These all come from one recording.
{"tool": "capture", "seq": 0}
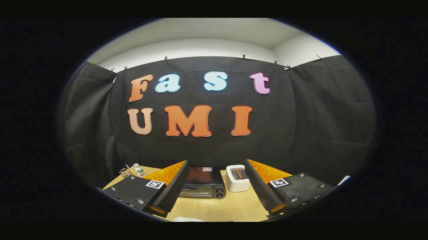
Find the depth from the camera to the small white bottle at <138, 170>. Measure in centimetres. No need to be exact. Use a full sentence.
From where the picture was taken, the small white bottle at <138, 170> is about 56 cm away.
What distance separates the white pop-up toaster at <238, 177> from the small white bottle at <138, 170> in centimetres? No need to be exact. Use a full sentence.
In the real scene, the white pop-up toaster at <238, 177> and the small white bottle at <138, 170> are separated by 68 cm, point to point.
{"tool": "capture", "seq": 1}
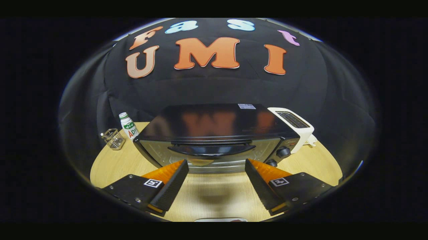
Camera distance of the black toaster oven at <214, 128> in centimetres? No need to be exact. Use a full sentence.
As far as I can tell, the black toaster oven at <214, 128> is 24 cm from the camera.
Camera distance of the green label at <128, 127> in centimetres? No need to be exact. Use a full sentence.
The estimated depth of the green label at <128, 127> from the camera is 40 cm.
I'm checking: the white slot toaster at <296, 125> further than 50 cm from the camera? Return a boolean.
false
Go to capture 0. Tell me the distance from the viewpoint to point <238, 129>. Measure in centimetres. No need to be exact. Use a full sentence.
From where the picture was taken, point <238, 129> is about 92 cm away.
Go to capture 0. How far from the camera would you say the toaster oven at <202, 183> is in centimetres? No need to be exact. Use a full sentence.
In camera coordinates, the toaster oven at <202, 183> has a depth of 48 cm.
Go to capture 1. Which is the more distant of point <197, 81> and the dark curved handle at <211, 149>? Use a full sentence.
In terms of distance to the camera, between point <197, 81> and the dark curved handle at <211, 149> the larger belongs to point <197, 81>.
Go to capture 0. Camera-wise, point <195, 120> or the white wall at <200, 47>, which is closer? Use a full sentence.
Of the white wall at <200, 47> and point <195, 120>, the one nearer the lens is point <195, 120>.
